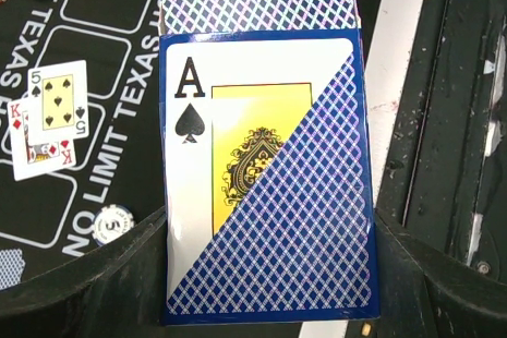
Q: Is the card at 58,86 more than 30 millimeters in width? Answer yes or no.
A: Yes.
